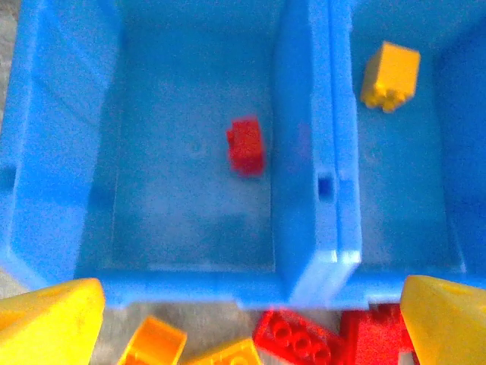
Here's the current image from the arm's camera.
jaw tip to the red lego at pixel x=245, y=141 distance	0.15 m.
fingertip-to-orange lego at pixel x=157, y=344 distance	0.14 m.
range to the small yellow block at pixel x=392, y=70 from gripper tips	0.22 m.
